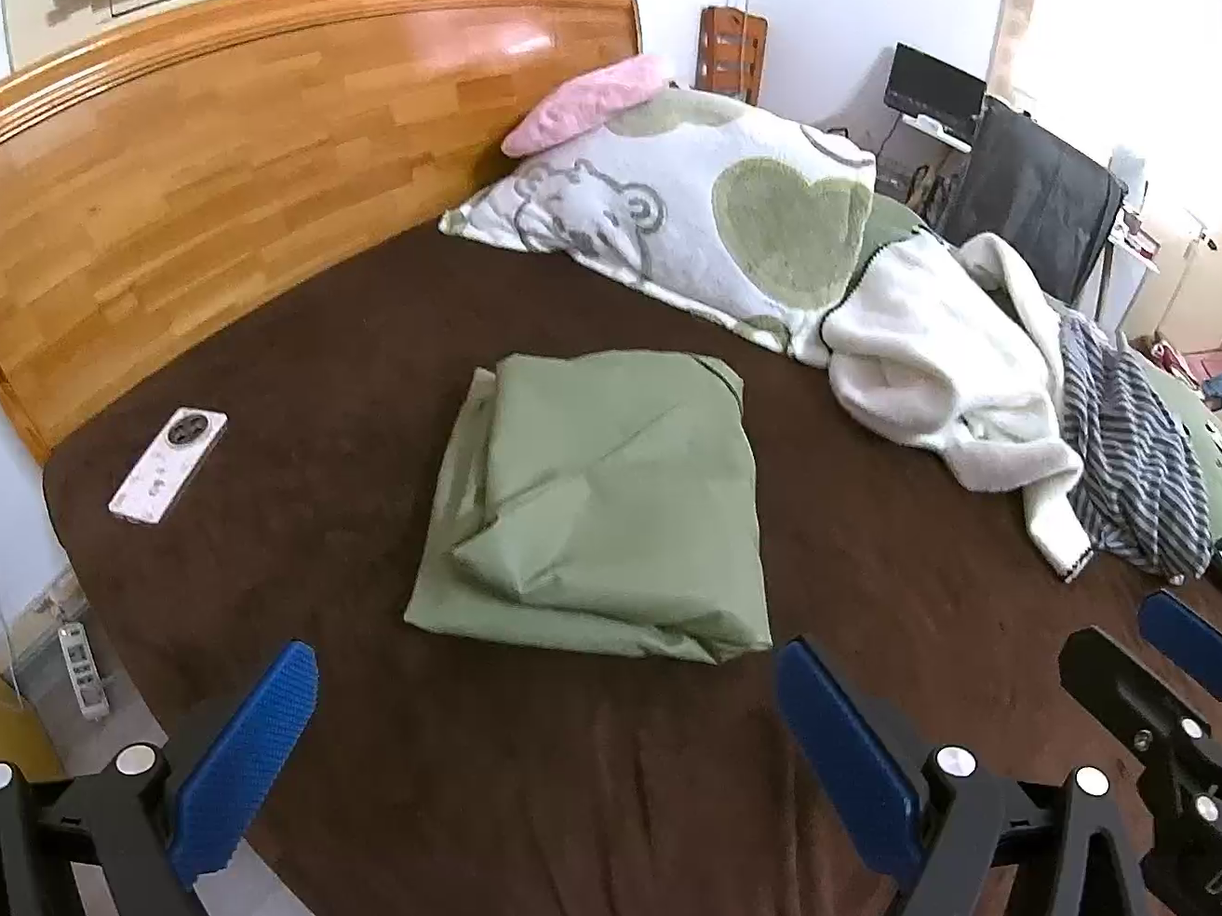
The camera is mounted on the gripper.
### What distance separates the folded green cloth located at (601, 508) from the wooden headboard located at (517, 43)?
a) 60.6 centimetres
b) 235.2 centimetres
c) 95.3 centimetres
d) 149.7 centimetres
c

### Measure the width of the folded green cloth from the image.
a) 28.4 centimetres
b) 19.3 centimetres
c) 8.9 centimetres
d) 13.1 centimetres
a

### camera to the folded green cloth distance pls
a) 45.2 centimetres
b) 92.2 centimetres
a

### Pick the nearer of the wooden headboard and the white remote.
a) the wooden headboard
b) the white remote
b

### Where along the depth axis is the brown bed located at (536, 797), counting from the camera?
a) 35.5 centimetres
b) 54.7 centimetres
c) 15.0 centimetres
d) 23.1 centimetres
a

